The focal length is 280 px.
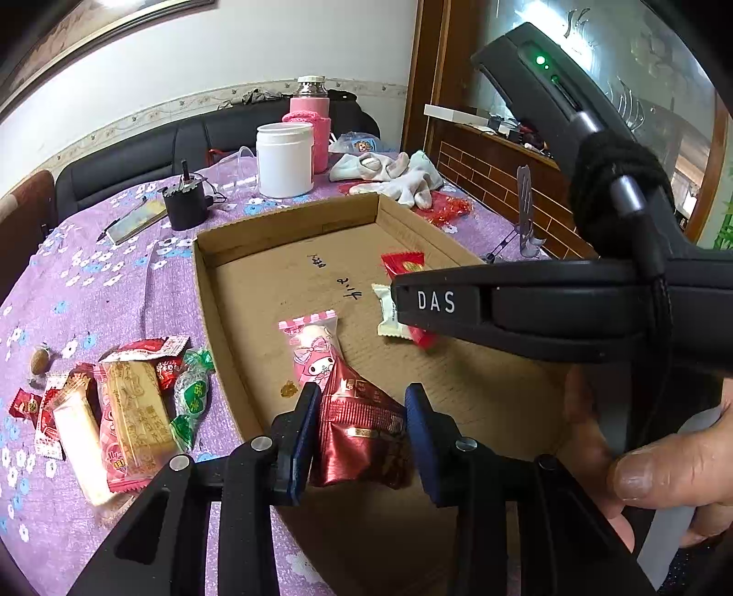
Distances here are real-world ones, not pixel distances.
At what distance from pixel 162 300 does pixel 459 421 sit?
0.264 metres

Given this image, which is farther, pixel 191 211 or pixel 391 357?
pixel 191 211

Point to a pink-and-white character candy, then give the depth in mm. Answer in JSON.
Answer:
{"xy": [314, 349], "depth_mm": 166}

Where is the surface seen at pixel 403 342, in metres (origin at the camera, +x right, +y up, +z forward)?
(0.030, -0.019, 0.200)

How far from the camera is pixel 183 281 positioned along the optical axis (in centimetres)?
23.1

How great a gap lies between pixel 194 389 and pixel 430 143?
4.870ft

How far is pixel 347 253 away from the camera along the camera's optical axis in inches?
10.73

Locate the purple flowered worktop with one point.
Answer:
(91, 284)

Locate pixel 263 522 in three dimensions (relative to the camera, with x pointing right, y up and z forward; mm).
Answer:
(-23, -48, 49)

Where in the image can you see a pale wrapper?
(390, 312)

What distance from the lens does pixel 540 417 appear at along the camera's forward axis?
16.2cm

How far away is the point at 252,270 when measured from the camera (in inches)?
9.64

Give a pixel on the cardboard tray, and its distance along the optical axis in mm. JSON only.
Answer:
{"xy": [293, 225], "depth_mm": 267}

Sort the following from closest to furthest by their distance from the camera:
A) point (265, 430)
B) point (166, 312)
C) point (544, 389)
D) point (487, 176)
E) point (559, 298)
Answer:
point (559, 298)
point (265, 430)
point (544, 389)
point (166, 312)
point (487, 176)

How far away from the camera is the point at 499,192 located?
0.881 meters

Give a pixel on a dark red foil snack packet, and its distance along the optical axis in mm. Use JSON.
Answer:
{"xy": [362, 427], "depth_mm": 95}

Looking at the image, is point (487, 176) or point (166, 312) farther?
point (487, 176)

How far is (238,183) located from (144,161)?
110.2cm

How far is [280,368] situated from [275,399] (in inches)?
0.91

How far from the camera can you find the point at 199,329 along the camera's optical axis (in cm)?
19.5

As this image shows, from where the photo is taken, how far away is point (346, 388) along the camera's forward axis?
0.106m

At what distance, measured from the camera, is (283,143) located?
316mm
